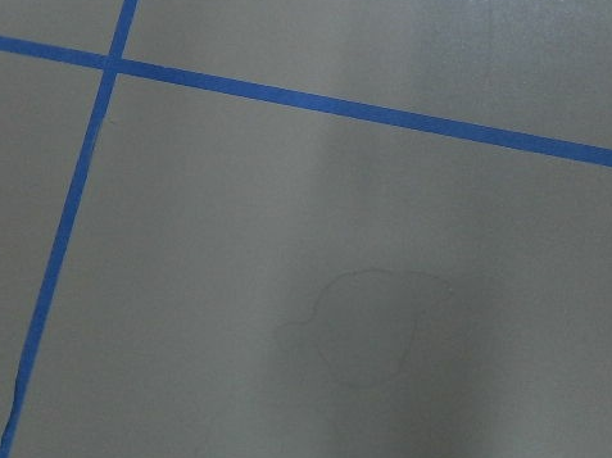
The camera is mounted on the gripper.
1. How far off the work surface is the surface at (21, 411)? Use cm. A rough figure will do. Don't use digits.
Zero centimetres.
